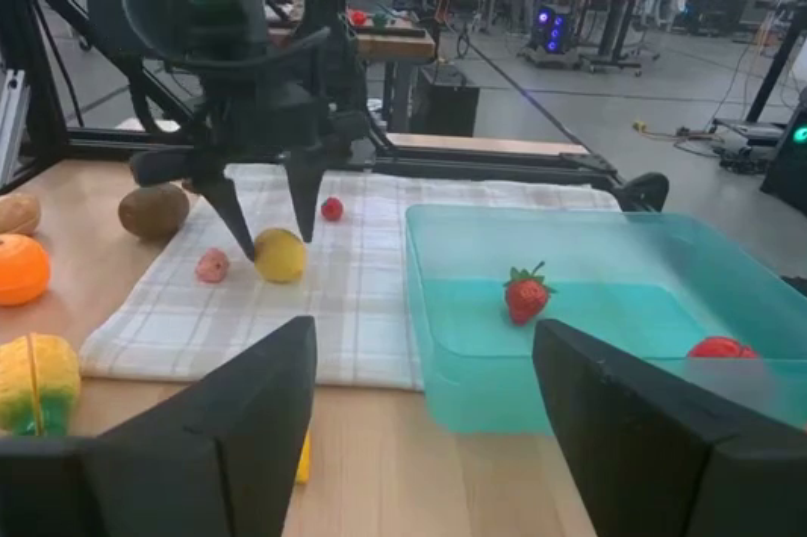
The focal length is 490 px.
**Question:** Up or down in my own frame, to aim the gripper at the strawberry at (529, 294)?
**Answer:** down

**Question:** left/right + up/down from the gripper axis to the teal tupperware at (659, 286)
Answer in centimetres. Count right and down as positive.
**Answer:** (24.9, 11.5)

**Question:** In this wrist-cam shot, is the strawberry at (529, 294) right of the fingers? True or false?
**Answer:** true

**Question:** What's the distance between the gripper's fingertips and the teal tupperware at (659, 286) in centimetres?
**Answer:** 41.7

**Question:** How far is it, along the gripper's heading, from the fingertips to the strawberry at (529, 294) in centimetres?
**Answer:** 24.9

